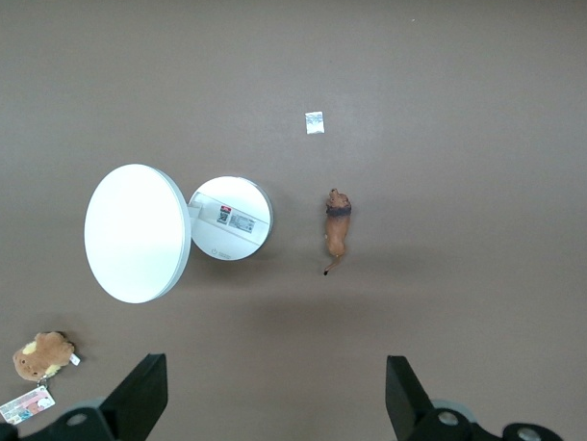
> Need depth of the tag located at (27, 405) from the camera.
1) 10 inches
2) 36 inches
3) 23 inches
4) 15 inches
3
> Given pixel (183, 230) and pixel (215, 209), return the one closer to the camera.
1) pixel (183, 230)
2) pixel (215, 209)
1
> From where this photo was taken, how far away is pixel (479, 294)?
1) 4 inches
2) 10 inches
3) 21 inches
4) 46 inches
3
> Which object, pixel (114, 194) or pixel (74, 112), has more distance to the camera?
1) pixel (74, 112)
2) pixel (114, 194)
1
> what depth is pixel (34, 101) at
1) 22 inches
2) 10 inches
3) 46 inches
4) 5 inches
1
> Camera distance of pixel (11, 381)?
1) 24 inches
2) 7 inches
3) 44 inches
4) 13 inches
1
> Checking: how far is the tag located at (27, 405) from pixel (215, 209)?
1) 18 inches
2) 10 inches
1
